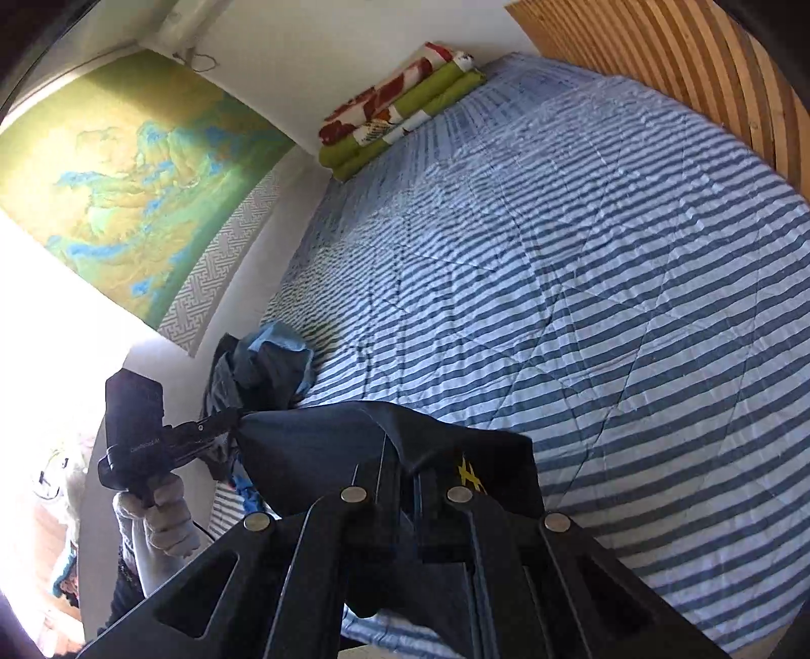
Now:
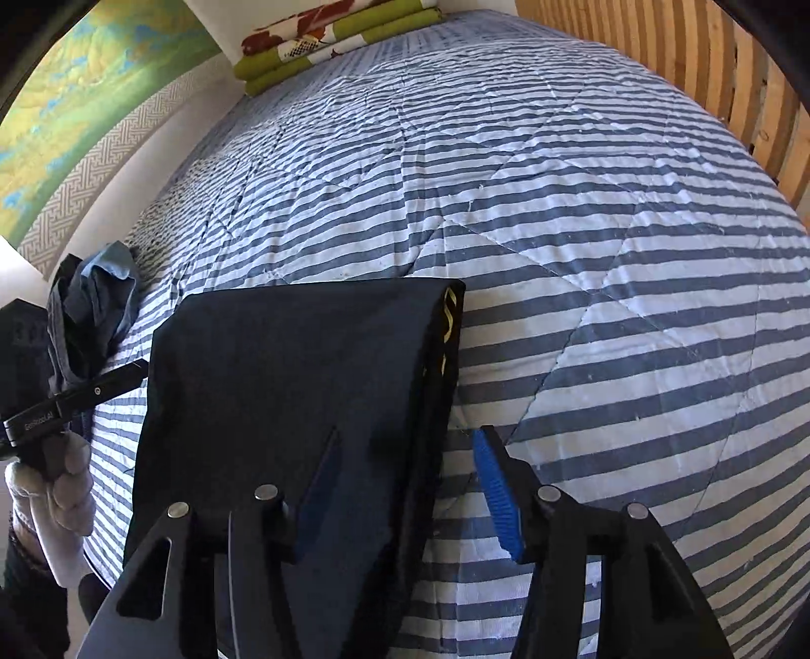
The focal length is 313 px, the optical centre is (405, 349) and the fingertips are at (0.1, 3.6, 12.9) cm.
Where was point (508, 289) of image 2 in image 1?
[605, 321]
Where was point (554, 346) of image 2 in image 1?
[634, 346]
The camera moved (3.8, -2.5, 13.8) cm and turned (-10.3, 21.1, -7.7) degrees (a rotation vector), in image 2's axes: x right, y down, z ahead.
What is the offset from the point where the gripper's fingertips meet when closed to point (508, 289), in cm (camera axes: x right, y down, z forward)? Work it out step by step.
Same point in image 1: (605, 321)
Lens distortion: too large to triangulate
Depth by eye ≈ 15.8 cm
Right of the camera ≈ 5.4 cm
Down from the camera ≈ -3.2 cm
From the fingertips = (right, down, depth) - fingertips = (5.4, -3.2, 15.8) - (0.1, 3.6, 12.9) = (5.3, -6.8, 2.9) cm
Between the fingers? no
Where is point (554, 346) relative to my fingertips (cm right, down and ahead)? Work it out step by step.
Same point in image 1: (634, 346)
Lens distortion: too large to triangulate
Depth by eye ≈ 13.7 cm
Right of the camera ≈ 7.1 cm
Down from the camera ≈ -0.1 cm
From the fingertips = (right, down, depth) - fingertips = (7.1, -0.1, 13.7) - (0.1, 3.6, 12.9) = (7.0, -3.7, 0.8) cm
Between the fingers? no
